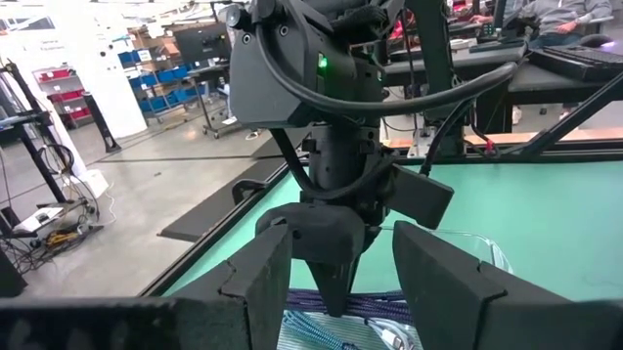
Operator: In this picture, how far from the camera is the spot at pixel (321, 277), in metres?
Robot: 0.3
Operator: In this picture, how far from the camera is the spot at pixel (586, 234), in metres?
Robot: 0.4
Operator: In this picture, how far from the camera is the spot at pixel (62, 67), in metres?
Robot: 4.8
